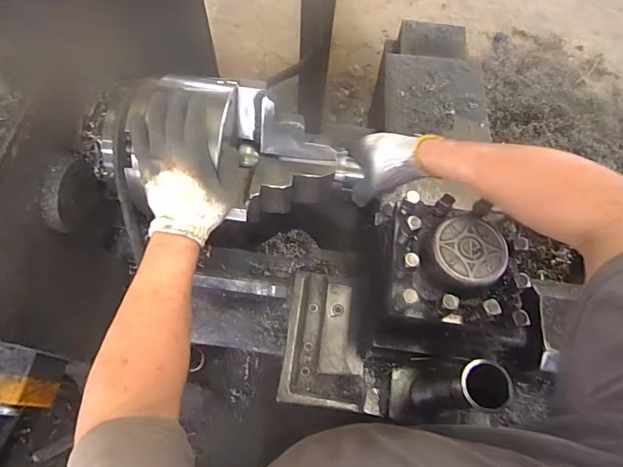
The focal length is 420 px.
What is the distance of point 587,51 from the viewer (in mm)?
2068

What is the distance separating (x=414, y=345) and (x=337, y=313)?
13.6 centimetres

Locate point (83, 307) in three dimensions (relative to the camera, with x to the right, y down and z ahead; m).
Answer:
(-0.335, 0.109, 0.605)

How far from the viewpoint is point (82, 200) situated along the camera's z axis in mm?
536

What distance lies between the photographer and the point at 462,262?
45.7 centimetres

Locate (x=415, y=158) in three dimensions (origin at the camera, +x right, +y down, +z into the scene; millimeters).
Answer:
(125, -91, 504)

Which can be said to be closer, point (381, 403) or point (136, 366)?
point (136, 366)

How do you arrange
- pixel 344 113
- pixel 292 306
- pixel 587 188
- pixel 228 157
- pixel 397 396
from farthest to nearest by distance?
1. pixel 344 113
2. pixel 292 306
3. pixel 397 396
4. pixel 228 157
5. pixel 587 188

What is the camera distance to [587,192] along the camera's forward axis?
35.7 centimetres

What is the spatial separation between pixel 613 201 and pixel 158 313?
42.3cm

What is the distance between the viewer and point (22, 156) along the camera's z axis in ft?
1.424

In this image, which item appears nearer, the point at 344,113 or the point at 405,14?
the point at 344,113

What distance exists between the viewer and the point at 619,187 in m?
0.349

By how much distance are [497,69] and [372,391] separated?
174.5cm

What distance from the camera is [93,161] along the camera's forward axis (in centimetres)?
52.5

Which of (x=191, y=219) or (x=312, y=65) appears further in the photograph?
(x=312, y=65)

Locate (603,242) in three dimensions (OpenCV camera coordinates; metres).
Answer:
(0.248, 0.008, 0.355)

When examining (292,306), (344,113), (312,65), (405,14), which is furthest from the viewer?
(405,14)

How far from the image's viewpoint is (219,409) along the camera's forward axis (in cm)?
134.3

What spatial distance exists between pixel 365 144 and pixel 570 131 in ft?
4.615

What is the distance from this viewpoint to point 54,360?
0.556m

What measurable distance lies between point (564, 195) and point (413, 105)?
41.9 cm

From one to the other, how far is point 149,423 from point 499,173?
0.402 metres
